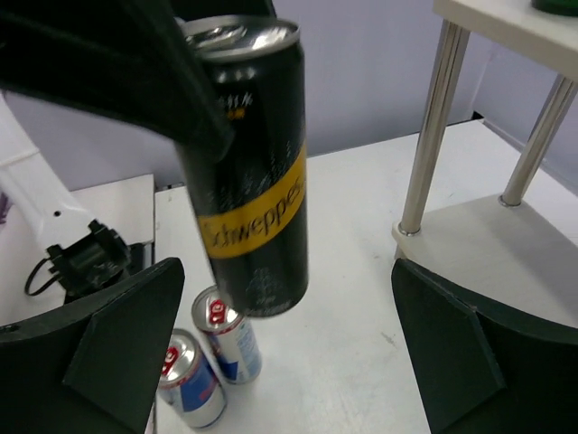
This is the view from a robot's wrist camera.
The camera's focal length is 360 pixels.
> Is the spot at pixel column 414, row 113 further back in the scene than the white shelf leg at column 433, row 127? True or false?
True.
> please estimate depth for the spot at pixel column 481, row 342
About 78mm.
> Find the difference in distance from the camera, the spot at pixel column 70, row 155 versus the spot at pixel column 218, row 201.
About 505mm.
> Answer this for the image: the spot at pixel column 442, row 114 closer to the camera than the spot at pixel column 264, row 71? True or false?
False.
> How far is the spot at pixel column 144, row 300 away from the silver-blue-red cans at column 230, row 344?
About 250mm.
